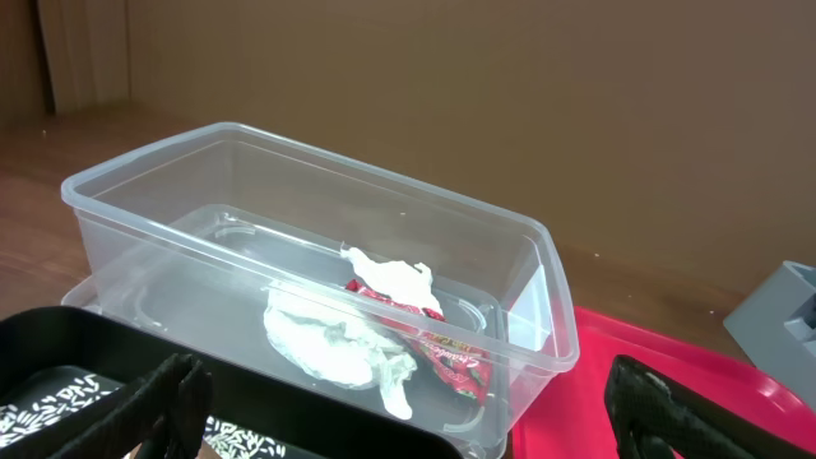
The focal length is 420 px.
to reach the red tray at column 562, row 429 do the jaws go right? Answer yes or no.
yes
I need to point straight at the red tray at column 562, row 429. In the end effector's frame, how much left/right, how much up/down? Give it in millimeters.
119 mm to the right, 203 mm down
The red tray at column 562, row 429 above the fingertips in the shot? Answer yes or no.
no
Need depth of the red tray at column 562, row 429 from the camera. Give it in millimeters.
around 315 mm
